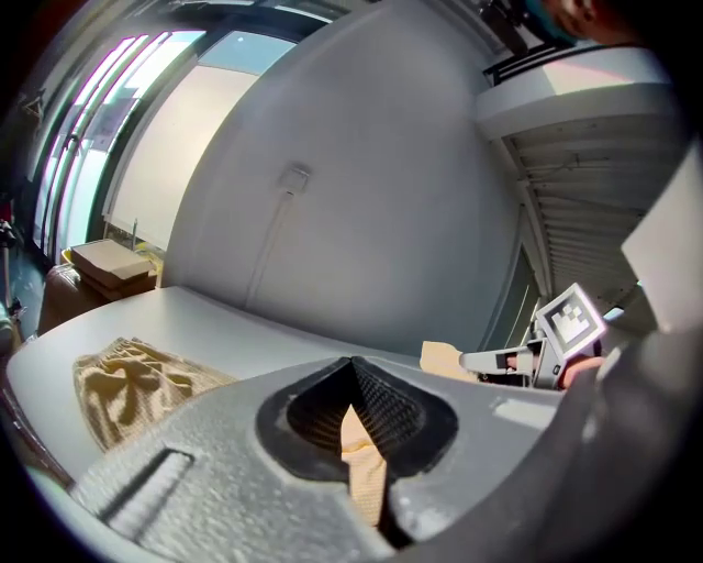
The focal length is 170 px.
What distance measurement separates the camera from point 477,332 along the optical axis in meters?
1.28

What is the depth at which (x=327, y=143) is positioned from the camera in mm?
551

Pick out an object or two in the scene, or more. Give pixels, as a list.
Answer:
- pants (354, 441)

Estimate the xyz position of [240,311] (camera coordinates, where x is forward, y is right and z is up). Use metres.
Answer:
(0.524, -0.398, -0.119)

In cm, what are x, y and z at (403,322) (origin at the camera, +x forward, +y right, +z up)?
(85.4, 28.5, -23.9)

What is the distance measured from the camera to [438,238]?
84.0 cm

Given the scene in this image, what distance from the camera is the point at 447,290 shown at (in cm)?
94.9

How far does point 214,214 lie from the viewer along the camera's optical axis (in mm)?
469

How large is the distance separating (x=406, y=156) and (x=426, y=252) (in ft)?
1.63

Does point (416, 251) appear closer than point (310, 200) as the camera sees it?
No

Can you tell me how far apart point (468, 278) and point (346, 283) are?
35.64 inches

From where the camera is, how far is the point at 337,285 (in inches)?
26.84

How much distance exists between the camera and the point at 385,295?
77.4cm

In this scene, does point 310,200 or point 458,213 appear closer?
point 310,200

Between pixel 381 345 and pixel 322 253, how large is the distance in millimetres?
563

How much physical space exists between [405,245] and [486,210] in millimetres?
853

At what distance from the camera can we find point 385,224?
0.71 metres

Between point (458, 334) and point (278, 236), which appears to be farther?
point (458, 334)
